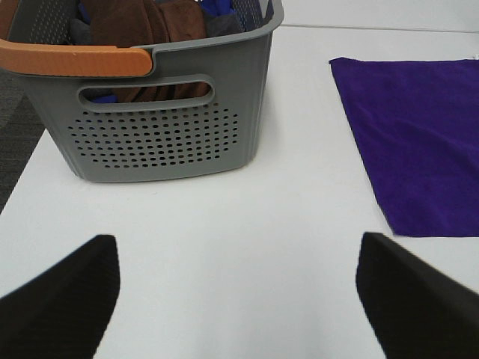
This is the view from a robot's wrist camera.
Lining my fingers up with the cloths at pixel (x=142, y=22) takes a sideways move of 11.6 centimeters left.
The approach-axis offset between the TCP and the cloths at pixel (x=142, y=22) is 40.7 centimeters.
